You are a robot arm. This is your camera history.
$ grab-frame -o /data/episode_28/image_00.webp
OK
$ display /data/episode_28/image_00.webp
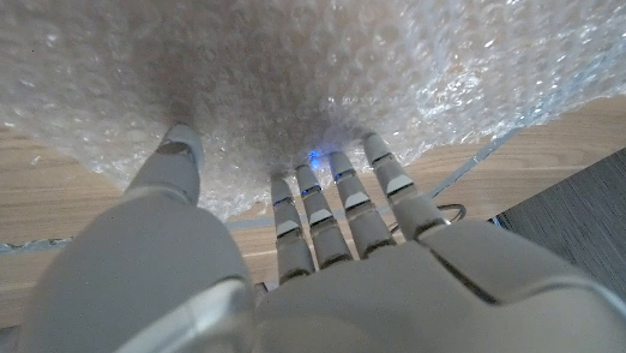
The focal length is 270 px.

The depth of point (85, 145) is 134mm.
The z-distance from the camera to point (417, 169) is 246mm.
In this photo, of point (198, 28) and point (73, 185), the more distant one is point (73, 185).
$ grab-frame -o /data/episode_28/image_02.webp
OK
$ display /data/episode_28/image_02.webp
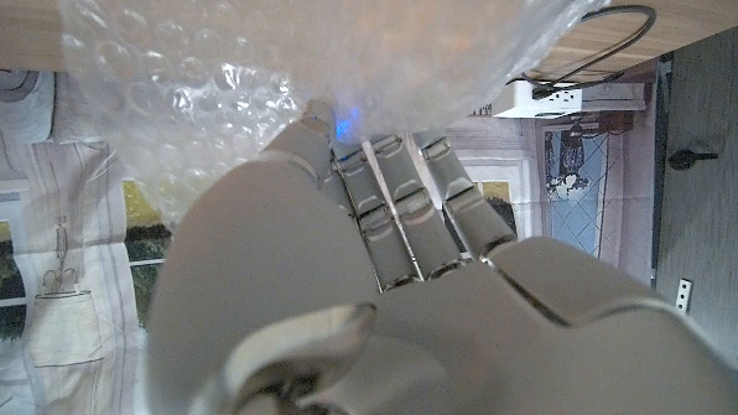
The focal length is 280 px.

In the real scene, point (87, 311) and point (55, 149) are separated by 243mm, point to point.
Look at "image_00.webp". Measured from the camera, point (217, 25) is 105mm away.
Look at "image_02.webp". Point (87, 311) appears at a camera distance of 439mm.
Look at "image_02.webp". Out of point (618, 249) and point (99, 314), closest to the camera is point (99, 314).
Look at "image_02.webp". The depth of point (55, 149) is 443mm.
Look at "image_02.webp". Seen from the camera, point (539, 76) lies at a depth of 447mm.
